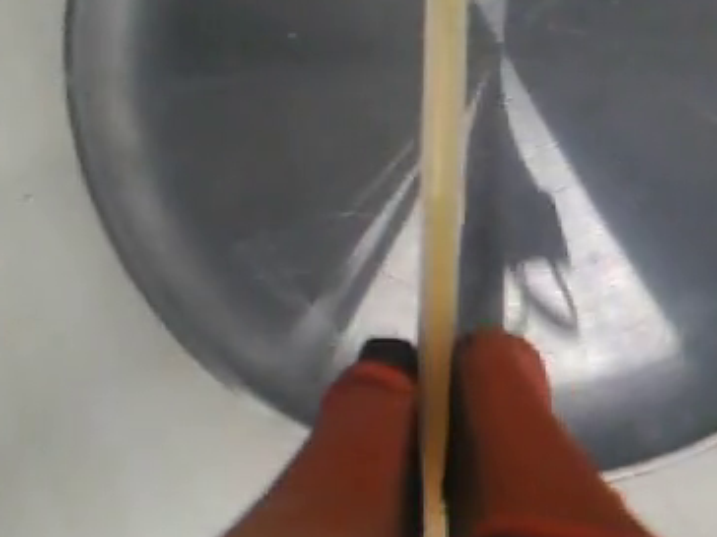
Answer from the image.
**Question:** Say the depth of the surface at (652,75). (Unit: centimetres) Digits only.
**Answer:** 29.4

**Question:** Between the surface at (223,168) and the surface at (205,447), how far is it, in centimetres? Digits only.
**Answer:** 8.6

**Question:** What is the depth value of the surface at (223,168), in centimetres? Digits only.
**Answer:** 30.9

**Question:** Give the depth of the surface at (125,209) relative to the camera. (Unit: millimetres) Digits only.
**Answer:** 305

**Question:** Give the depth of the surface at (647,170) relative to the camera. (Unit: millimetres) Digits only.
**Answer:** 295

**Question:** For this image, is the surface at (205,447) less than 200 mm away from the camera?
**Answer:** No

